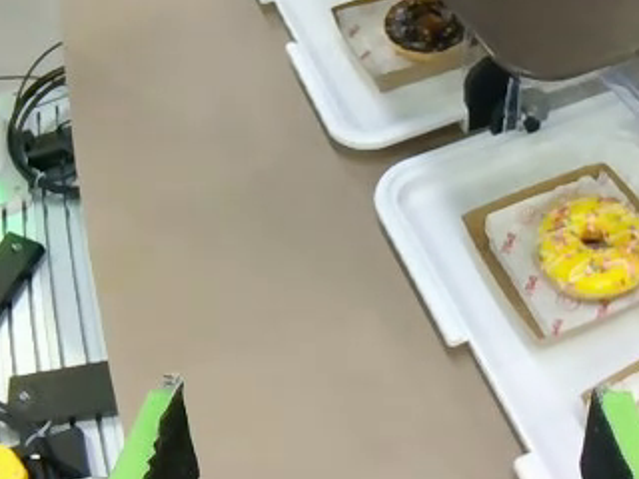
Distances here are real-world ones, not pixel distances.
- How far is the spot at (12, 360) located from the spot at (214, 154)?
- 33.2 centimeters
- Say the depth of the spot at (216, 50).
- 80.3 centimeters
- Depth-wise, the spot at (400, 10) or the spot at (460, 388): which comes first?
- the spot at (460, 388)
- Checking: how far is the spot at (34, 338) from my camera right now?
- 77.8 centimeters
